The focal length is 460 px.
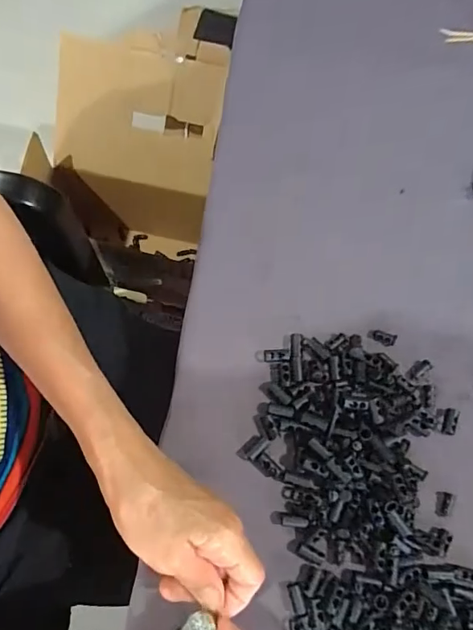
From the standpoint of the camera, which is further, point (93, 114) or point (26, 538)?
point (93, 114)

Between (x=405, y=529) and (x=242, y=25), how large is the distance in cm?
49.2

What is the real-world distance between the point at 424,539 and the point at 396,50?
0.432 metres

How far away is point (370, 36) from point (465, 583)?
18.58 inches

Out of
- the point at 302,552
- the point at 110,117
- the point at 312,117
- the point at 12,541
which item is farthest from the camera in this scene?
the point at 110,117

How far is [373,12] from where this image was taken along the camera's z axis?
18.71 inches

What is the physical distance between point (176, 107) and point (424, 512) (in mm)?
669

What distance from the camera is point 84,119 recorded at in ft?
2.593

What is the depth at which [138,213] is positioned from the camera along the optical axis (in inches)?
33.24

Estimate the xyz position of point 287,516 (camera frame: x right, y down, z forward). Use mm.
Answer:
(33, 140, 312)

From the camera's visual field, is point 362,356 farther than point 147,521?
Yes

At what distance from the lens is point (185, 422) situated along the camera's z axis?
1.128 ft

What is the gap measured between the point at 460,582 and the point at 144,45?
777 millimetres

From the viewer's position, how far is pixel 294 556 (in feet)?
1.026

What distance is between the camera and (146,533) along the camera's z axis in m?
0.235

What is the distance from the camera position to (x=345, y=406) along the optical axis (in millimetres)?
327

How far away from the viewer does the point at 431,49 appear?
1.576 feet

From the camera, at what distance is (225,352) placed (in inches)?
13.80

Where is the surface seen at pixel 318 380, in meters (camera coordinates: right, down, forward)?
(0.058, 0.050, 0.344)

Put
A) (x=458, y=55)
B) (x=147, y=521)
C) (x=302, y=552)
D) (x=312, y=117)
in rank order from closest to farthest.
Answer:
(x=147, y=521) → (x=302, y=552) → (x=458, y=55) → (x=312, y=117)

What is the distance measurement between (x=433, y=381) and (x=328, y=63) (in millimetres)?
337

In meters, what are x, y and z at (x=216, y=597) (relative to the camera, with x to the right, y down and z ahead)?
(-0.013, 0.170, 0.263)
